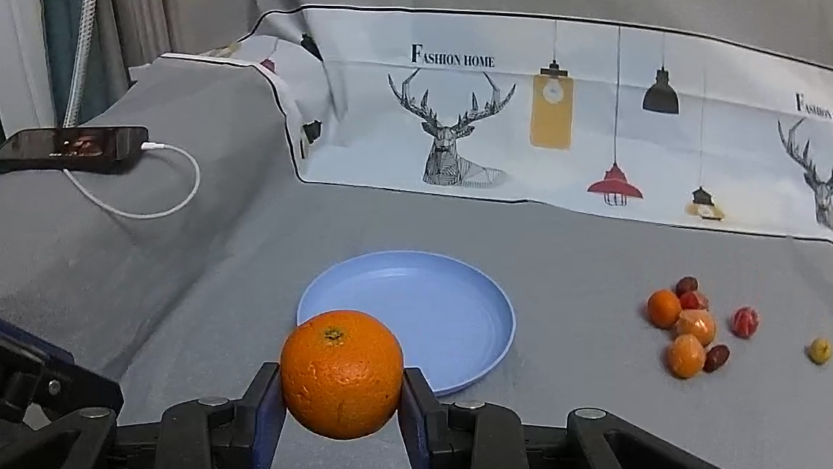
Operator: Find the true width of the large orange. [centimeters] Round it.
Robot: 3cm
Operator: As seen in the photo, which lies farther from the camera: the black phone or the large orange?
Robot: the black phone
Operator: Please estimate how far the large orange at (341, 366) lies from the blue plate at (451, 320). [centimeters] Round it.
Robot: 40cm
